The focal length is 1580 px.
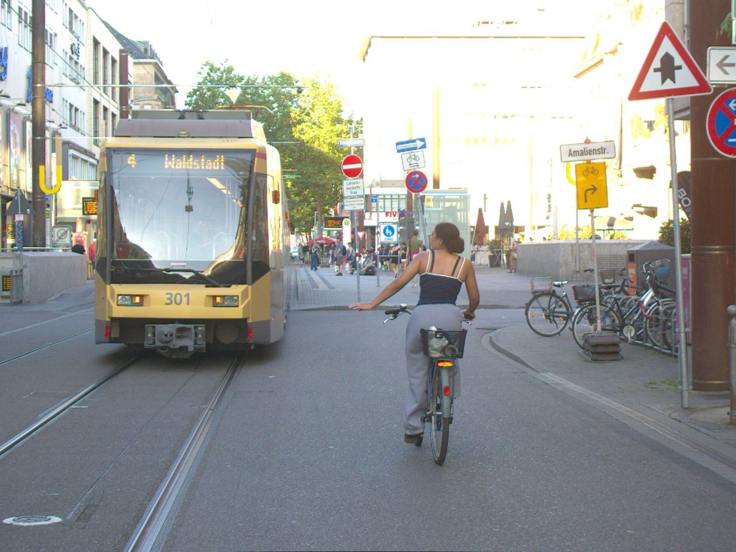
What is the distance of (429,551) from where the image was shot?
806 cm

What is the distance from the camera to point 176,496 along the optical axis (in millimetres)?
9886

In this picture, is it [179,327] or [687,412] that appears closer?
[687,412]

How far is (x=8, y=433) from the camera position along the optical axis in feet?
43.0

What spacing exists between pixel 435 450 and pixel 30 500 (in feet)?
10.3

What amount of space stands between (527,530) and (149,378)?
1049 cm

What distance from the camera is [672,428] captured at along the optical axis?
13919 millimetres

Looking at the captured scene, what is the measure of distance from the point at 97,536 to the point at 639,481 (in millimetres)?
4062

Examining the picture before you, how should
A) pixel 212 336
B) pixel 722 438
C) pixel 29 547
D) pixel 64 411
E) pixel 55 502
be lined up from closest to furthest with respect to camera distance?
pixel 29 547 < pixel 55 502 < pixel 722 438 < pixel 64 411 < pixel 212 336

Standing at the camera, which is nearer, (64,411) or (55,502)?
(55,502)

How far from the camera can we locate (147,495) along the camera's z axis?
986 cm

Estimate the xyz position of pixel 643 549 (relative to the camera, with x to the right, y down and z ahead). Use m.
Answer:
(1.43, 1.41, 8.22)

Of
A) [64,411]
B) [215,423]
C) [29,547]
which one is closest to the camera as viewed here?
[29,547]

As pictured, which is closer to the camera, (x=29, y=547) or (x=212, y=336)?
(x=29, y=547)

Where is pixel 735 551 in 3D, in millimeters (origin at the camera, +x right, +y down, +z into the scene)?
(1909, 1422, 8211)

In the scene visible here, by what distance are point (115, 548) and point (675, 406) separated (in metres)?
8.49

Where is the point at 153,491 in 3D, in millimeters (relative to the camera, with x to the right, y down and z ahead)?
(-1366, 1362, 10043)

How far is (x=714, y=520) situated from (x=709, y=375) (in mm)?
7786

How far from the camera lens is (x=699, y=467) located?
1144cm

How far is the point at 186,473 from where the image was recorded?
1088 centimetres

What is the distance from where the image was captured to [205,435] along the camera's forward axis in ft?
43.2

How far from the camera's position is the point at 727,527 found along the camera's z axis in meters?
8.94

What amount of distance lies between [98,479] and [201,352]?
8.79m
